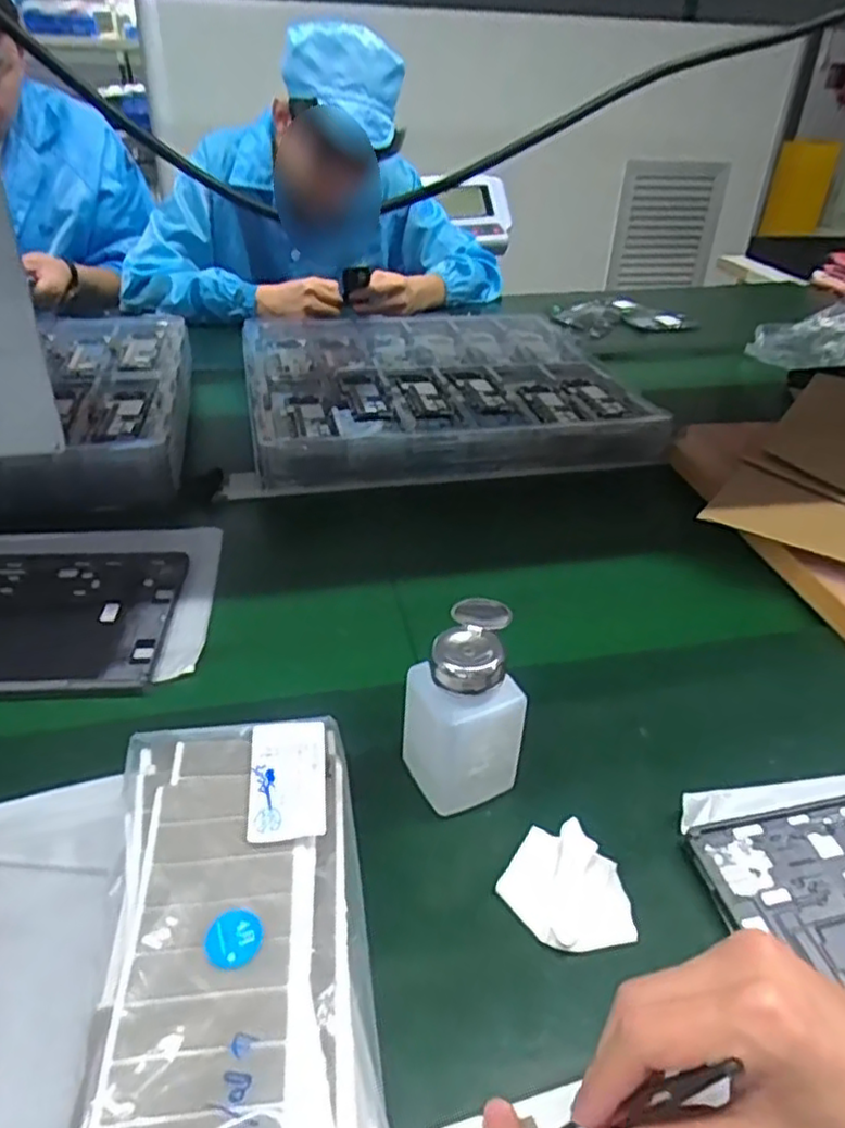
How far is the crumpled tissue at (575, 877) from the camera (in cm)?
39.4
